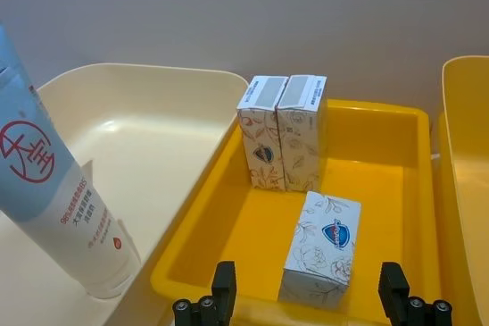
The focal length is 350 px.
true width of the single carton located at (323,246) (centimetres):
4
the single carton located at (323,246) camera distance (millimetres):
194
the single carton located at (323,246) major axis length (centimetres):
7
